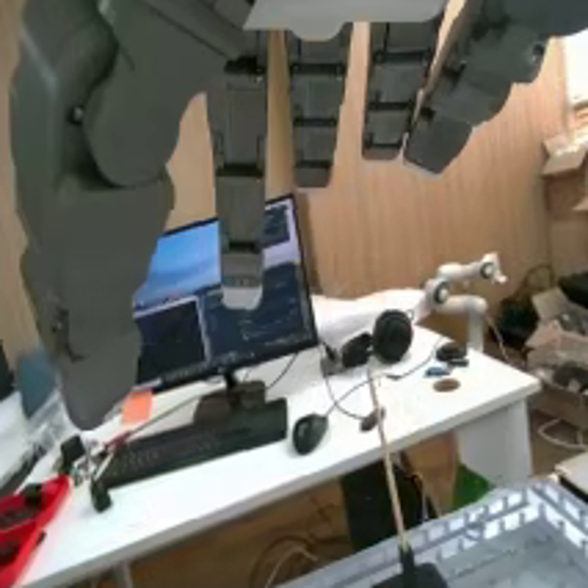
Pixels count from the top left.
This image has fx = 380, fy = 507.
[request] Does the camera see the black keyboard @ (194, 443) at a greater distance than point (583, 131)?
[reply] no
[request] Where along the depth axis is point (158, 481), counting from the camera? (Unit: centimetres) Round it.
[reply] Somewhere near 81 cm.
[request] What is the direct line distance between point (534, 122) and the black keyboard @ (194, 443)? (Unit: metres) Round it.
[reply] About 3.21 m apart.
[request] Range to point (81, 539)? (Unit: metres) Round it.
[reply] I'd say 0.69 m.
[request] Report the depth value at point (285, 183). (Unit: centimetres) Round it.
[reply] Looks like 274 cm.
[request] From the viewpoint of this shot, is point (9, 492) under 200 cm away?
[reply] yes
